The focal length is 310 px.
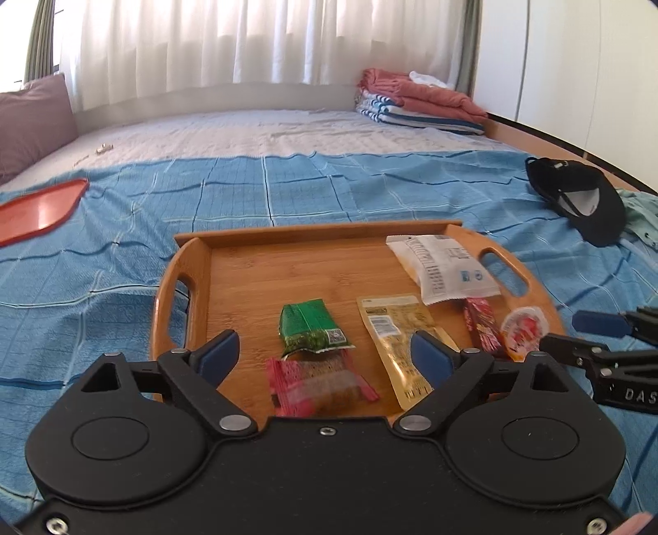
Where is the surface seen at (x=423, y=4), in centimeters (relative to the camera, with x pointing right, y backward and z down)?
(53.7, -120.6, -142.3)

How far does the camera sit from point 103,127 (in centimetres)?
116.3

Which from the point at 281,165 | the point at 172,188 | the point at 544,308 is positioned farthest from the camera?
the point at 281,165

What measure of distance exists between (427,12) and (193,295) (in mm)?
1859

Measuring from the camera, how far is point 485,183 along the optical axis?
0.647 metres

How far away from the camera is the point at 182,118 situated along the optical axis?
1.194 m

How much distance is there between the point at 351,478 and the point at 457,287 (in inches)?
10.48

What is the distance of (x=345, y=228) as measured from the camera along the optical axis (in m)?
0.365

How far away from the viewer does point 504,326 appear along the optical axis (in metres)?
0.237

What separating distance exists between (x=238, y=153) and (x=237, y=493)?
0.753 meters

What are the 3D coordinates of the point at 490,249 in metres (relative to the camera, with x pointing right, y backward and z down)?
(0.199, -0.339, -0.013)

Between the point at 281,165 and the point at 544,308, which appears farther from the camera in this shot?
the point at 281,165

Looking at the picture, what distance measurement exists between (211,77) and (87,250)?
127.9 centimetres

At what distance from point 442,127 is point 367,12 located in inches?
29.85

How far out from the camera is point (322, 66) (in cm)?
130.9

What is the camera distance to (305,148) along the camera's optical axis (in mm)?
775

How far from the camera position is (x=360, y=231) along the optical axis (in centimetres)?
37.1

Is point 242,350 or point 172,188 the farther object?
point 172,188

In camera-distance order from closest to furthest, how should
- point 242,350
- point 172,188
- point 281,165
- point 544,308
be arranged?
point 242,350, point 544,308, point 172,188, point 281,165

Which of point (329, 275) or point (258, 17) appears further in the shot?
point (258, 17)

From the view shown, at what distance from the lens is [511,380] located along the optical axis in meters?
0.080

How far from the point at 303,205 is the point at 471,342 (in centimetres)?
31.1

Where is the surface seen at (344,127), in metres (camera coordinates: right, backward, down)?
(0.065, -1.082, -0.496)
